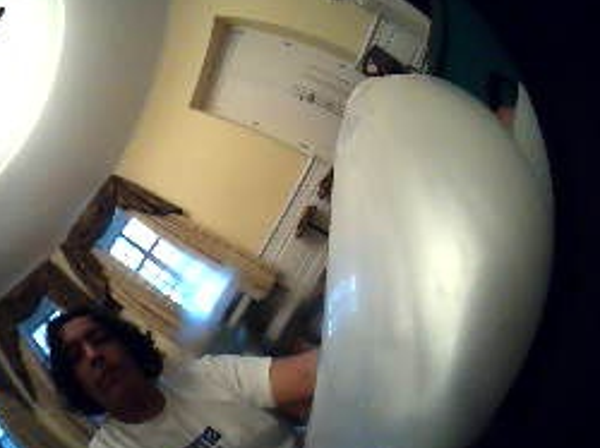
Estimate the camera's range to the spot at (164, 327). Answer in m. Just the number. 1.577
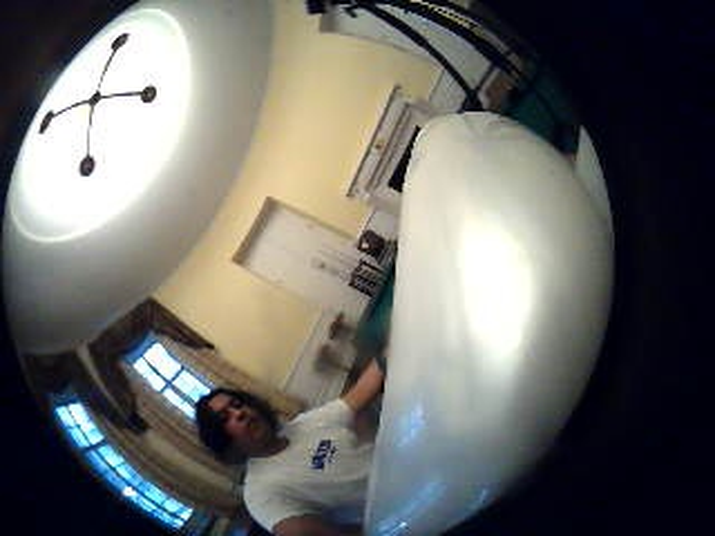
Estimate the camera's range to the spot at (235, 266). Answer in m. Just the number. 2.966
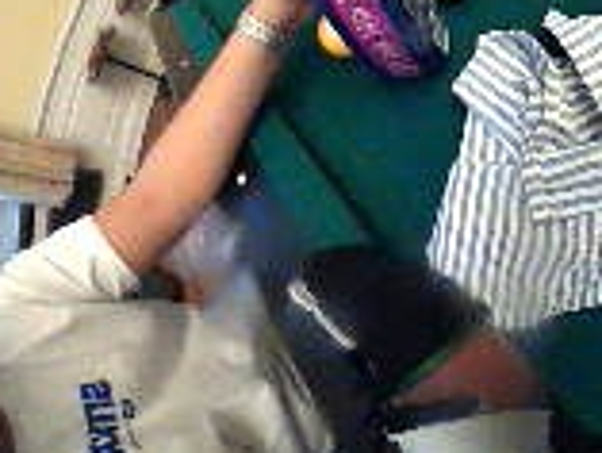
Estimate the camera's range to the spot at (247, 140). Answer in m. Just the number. 0.349
